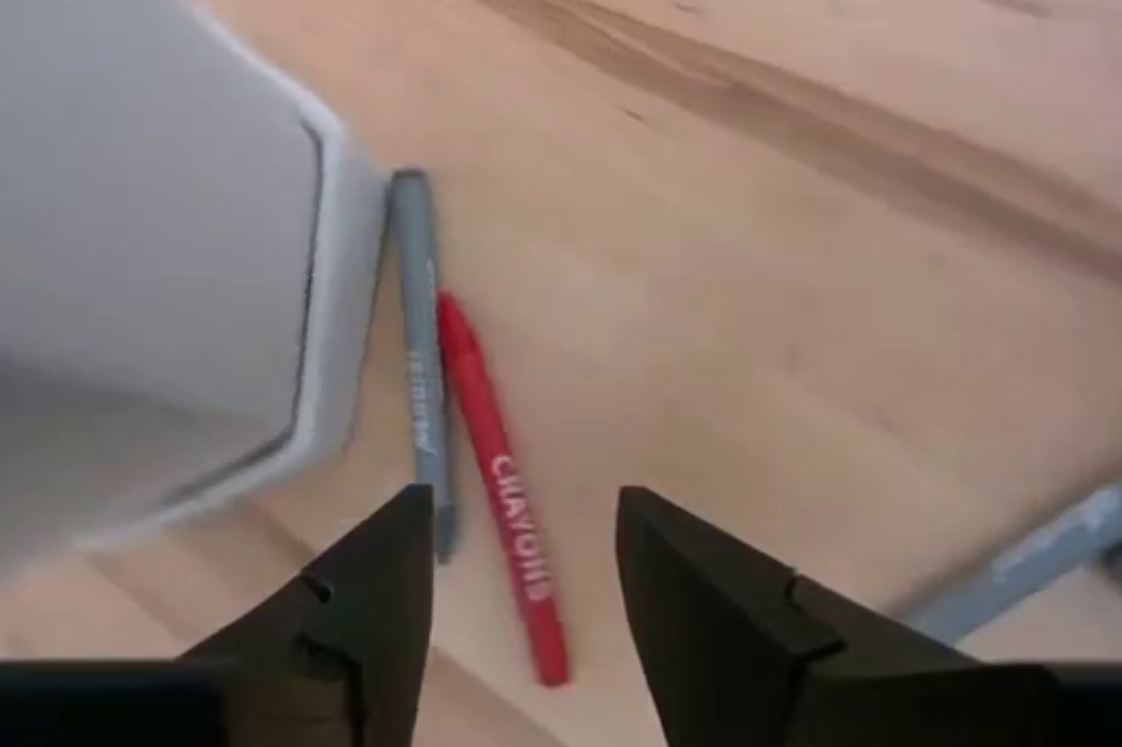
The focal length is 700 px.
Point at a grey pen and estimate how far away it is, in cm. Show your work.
Pixel: (413, 201)
Endpoints: (408, 169), (444, 560)
Size in pixels = √((444 − 408)² + (560 − 169)²) = 393 px
Real size ≈ 8.9 cm
Depth = focal length × real size / size in pixels = 700 × 8.9 / 393 = 15.9 cm
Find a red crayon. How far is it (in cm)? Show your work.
Pixel: (464, 368)
Endpoints: (444, 291), (562, 684)
Size in pixels = √((562 − 444)² + (684 − 291)²) = 410 px
Real size ≈ 8.8 cm
Depth = focal length × real size / size in pixels = 700 × 8.8 / 410 = 15.0 cm
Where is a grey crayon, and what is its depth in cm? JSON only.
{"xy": [1116, 510], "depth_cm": 11.5}
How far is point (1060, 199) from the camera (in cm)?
11.8
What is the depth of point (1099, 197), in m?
0.117
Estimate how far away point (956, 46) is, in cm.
12.3
